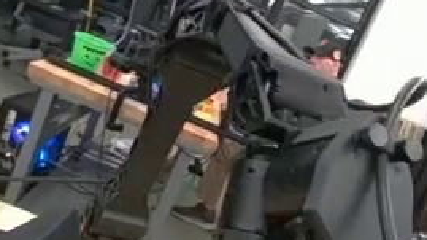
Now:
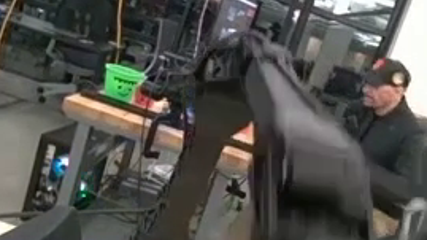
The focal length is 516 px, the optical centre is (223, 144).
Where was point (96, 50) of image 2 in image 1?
[66, 17]
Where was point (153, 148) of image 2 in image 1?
[117, 121]
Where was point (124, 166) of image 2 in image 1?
[87, 137]
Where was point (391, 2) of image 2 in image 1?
out of view
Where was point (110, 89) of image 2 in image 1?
[77, 58]
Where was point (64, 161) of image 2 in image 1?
[24, 128]
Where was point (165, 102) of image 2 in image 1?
[133, 75]
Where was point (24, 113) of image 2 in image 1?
out of view
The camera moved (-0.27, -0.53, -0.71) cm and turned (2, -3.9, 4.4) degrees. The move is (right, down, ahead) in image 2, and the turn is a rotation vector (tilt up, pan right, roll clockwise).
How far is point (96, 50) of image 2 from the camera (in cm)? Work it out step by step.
Match in image 1: (66, 17)
Lens distortion: small
Without the rotation = (66, 17) rotated by (-2, 3.9, -4.4) degrees = (96, 49)
Parallax in y = 49 - 50 = -1 px, too small to triangulate
Depth by eye ≈ 417.6 cm
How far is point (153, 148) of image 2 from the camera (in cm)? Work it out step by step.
Match in image 1: (117, 121)
Lens distortion: small
Without the rotation = (117, 121) rotated by (-2, 3.9, -4.4) degrees = (152, 146)
Parallax in y = 146 - 148 = -2 px, too small to triangulate
Depth by eye ≈ 191.7 cm
